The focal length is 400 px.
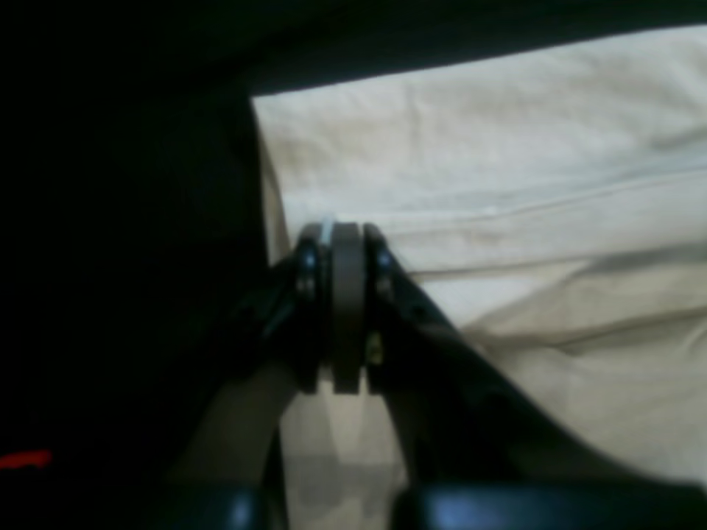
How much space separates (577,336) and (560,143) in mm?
84

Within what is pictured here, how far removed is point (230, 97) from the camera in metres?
0.182

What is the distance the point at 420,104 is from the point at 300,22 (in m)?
0.066

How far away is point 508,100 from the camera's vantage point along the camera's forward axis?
17.3 centimetres

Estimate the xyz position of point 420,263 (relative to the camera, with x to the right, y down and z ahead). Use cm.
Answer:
(3.0, 0.0, 17.9)

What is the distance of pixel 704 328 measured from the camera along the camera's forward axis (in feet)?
0.572

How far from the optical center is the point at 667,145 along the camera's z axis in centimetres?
17.1

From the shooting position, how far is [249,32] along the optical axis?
7.10 inches

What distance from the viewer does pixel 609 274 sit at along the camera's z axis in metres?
0.175

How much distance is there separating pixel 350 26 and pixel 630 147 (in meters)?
0.130

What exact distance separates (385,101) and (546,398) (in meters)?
0.149

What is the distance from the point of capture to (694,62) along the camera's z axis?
169 mm

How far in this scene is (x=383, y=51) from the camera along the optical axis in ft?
0.579

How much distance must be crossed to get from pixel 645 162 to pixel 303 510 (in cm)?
21.5

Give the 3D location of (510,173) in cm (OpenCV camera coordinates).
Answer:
(6.7, -3.9, 17.4)

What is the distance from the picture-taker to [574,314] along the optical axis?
17.7 cm

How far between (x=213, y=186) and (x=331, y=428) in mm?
125

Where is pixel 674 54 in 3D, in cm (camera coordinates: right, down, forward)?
(13.3, -8.7, 16.9)
